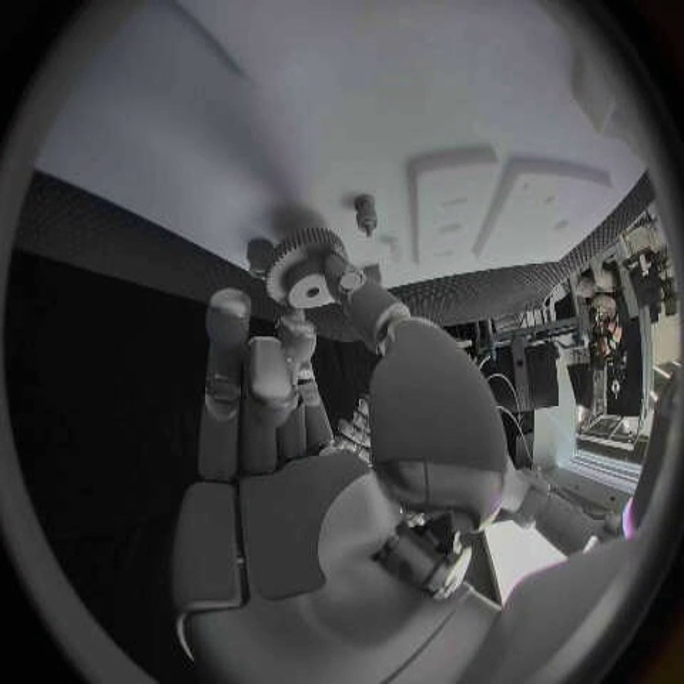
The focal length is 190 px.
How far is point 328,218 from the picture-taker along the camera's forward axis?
12.7 centimetres

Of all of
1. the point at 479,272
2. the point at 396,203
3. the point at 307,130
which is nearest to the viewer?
the point at 307,130

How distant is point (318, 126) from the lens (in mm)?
65

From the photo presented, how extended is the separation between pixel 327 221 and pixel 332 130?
0.205ft

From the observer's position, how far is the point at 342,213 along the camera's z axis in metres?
0.122

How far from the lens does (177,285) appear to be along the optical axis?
181mm

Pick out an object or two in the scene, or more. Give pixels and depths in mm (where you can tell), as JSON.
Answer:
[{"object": "short peg", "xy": [366, 213], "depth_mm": 108}, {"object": "small toothed gear", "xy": [302, 270]}]

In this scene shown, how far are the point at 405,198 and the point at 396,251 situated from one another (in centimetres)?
4.8

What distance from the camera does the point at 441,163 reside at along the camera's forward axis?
0.078 meters

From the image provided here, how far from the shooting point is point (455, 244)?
0.487 feet

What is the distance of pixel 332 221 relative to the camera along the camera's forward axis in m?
0.130

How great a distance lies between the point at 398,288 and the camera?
27.3cm

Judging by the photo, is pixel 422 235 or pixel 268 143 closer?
pixel 268 143

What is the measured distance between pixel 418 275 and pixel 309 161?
184 millimetres

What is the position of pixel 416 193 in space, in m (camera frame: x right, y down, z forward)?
(0.049, -0.072, 0.098)

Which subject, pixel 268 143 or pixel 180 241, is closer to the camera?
pixel 268 143

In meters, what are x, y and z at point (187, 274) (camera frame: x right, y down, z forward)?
(-0.162, -0.059, 0.167)

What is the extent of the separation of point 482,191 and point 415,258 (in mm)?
96
